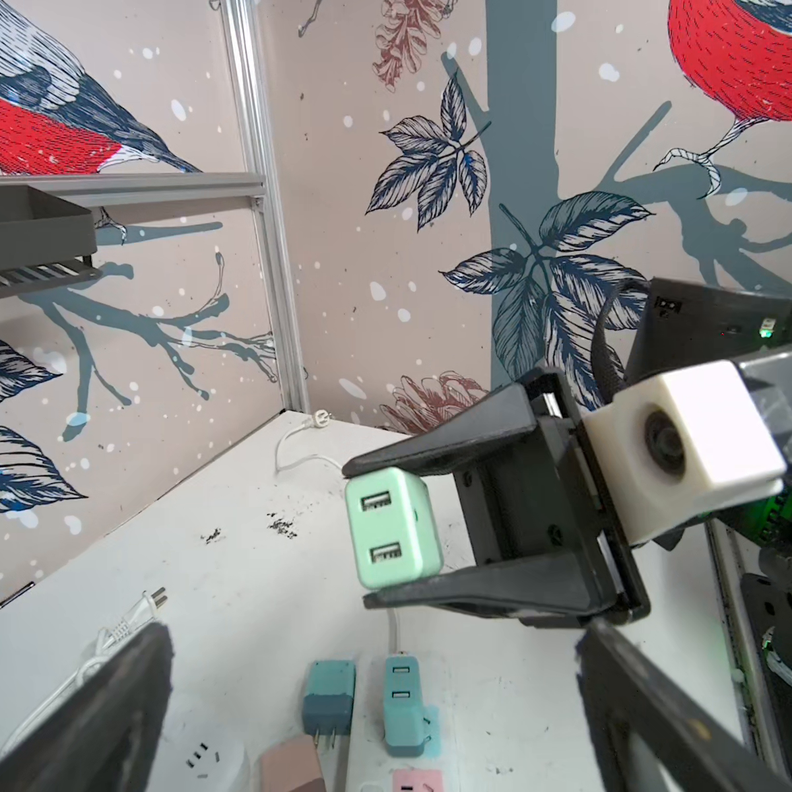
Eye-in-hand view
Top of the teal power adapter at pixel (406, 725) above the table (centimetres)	7.8
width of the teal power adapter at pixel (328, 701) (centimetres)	4.1
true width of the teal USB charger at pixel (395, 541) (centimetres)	3.3
